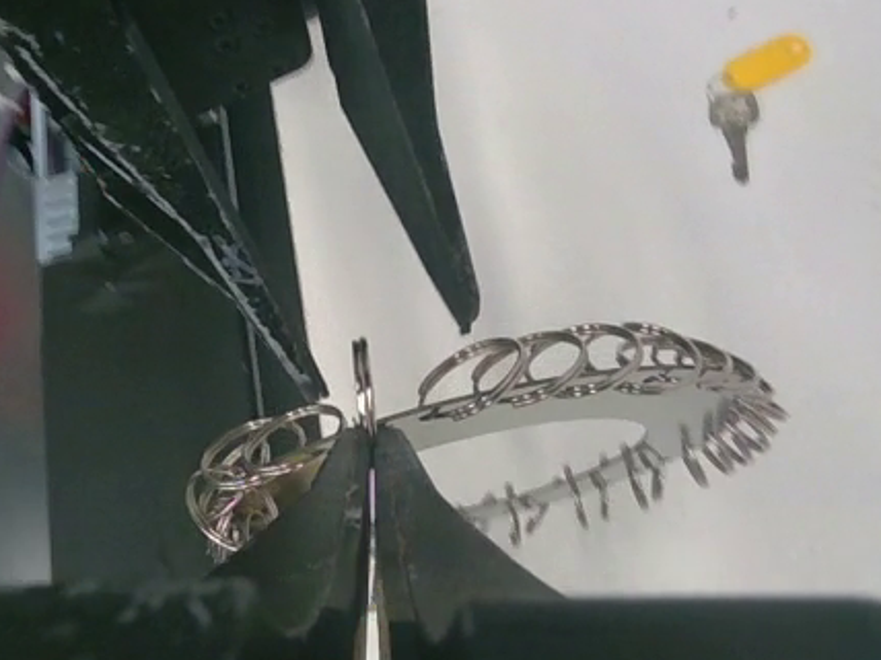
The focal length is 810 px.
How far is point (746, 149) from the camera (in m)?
0.427
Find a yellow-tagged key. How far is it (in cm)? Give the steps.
Location: (781, 54)
Opposite edges: (726, 84), (807, 43)
Size in pixels = sqrt((807 - 726)^2 + (84 - 43)^2) = 91 px
Physical size: about 4.8 cm
Distance = focal length * physical size / size in pixels = 810 * 4.8 / 91 = 42.7 cm
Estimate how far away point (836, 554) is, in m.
0.370
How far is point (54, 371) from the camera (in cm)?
47.9
